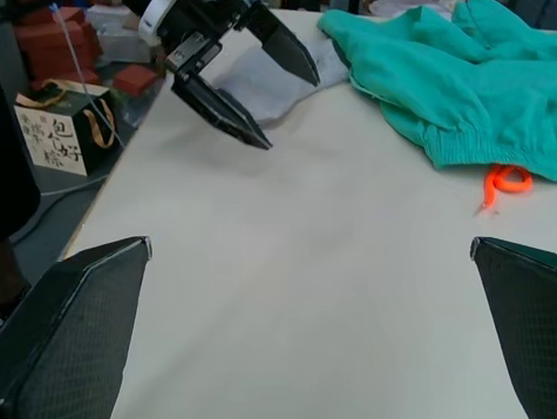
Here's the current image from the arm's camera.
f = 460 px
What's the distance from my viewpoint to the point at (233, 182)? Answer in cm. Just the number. 32.1
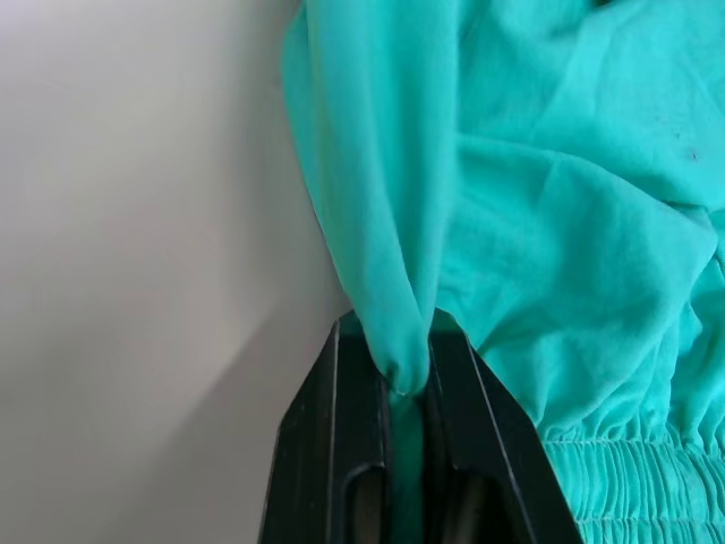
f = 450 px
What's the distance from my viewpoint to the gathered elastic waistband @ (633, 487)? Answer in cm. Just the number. 10.8
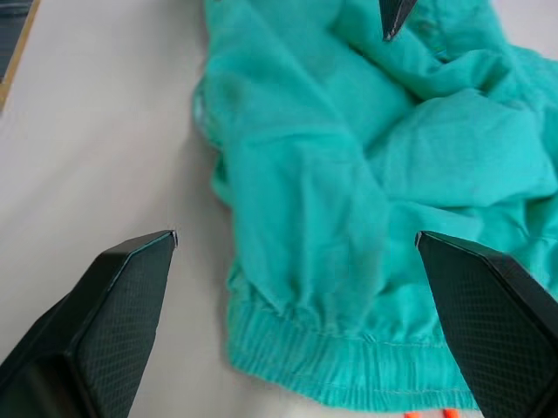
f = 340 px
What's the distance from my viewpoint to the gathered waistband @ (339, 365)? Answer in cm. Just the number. 11.9
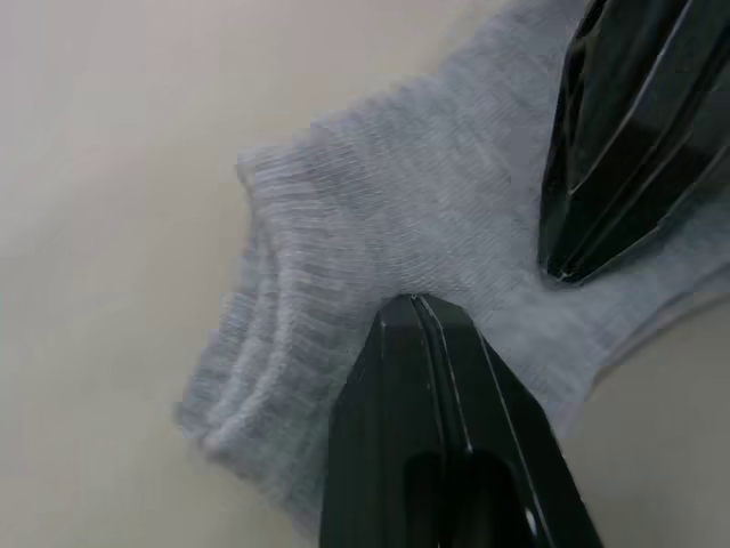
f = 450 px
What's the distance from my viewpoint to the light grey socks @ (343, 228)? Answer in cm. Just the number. 9.1
